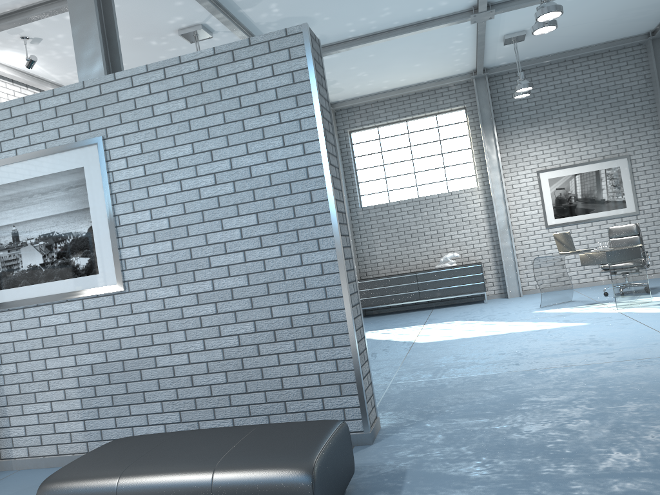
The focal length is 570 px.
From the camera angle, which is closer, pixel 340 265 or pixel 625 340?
pixel 340 265

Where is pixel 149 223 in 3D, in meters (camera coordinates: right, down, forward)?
(-1.15, -0.15, 3.65)

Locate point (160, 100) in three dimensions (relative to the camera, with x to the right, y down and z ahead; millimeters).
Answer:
(-1071, -928, 3617)

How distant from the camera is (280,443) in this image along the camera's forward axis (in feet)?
8.00

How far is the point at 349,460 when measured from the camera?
267cm

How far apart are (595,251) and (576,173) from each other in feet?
10.5

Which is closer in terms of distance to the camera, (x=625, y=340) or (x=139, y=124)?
(x=139, y=124)

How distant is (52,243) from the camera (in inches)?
150

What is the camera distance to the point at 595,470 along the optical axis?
2.51 meters

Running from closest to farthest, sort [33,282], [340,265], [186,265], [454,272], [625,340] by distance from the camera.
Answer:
1. [340,265]
2. [186,265]
3. [33,282]
4. [625,340]
5. [454,272]

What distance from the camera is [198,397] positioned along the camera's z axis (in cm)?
358

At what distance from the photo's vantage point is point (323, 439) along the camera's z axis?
244 centimetres

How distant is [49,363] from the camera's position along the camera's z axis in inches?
151

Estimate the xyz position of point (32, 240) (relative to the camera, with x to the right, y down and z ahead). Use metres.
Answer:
(-2.00, -0.05, 3.84)

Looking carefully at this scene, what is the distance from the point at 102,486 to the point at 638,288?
6608mm

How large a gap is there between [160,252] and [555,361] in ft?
10.6

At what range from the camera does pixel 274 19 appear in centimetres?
672

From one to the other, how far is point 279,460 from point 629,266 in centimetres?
611

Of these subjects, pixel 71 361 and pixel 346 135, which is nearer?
pixel 71 361

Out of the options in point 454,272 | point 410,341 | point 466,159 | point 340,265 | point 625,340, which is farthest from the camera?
point 466,159

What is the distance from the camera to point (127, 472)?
2.41m

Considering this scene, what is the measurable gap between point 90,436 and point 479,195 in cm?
801

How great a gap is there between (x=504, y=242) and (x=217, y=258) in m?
7.38
